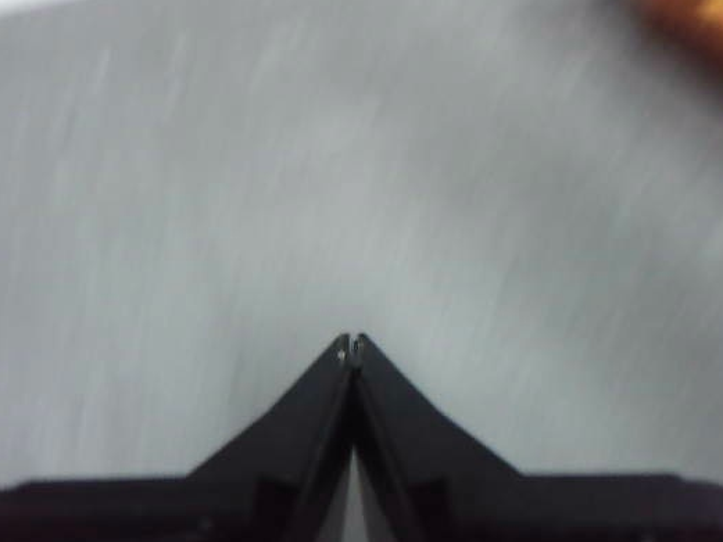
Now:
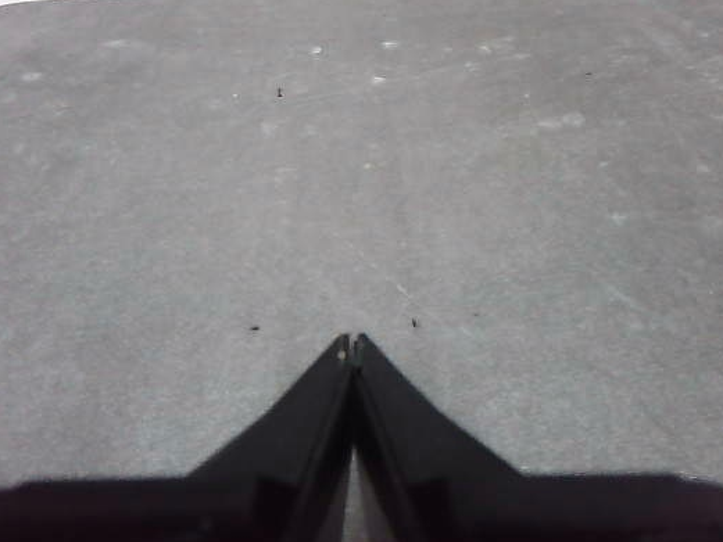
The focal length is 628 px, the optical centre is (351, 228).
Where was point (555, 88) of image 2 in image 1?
[342, 99]
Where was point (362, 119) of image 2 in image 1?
[159, 173]
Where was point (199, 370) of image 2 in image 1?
hidden
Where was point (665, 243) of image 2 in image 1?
[445, 260]
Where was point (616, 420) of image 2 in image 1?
hidden
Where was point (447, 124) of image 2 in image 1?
[243, 162]
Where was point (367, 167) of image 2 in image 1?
[168, 231]
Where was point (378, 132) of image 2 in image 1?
[176, 186]
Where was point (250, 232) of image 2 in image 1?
[56, 339]
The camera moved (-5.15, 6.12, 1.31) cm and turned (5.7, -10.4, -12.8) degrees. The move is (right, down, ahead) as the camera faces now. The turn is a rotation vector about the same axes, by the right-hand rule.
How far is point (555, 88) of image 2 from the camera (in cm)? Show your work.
In image 1: (342, 99)
Lens distortion: small
Without the rotation = (342, 99) rotated by (-5.7, 10.4, 12.8) degrees = (478, 175)
Parallax in y = 175 − 88 = 87 px
Pixels from centre = 175 − 228 = -53 px
Depth = (focal length × move down − pixels from centre × move ahead) ÷ parallax = (628 × 6.12 − (-53) × 1.31) ÷ 87 = (3843.36 − (-69.43)) ÷ 87 = 3912.79 ÷ 87 = 45.0 cm
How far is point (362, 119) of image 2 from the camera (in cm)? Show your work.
In image 1: (159, 173)
Lens distortion: small
Without the rotation = (159, 173) rotated by (-5.7, 10.4, 12.8) degrees = (288, 209)
Parallax in y = 209 − 119 = 90 px
Pixels from centre = 209 − 228 = -19 px
Depth = (focal length × move down − pixels from centre × move ahead) ÷ parallax = (628 × 6.12 − (-19) × 1.31) ÷ 90 = (3843.36 − (-24.89)) ÷ 90 = 3868.25 ÷ 90 = 43.0 cm
